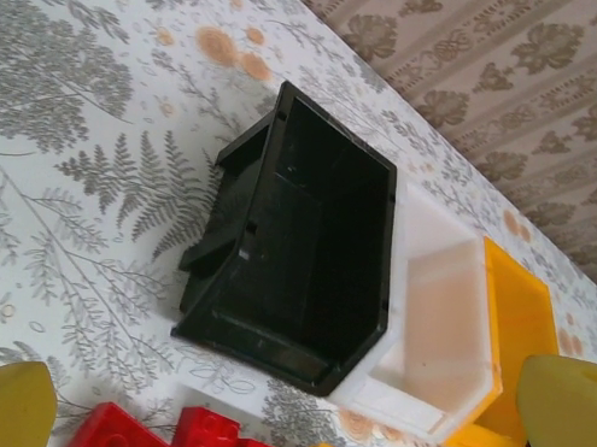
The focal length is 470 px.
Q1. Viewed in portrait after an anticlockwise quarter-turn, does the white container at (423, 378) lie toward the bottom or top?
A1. Top.

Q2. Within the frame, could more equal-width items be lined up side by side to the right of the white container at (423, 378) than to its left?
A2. No.

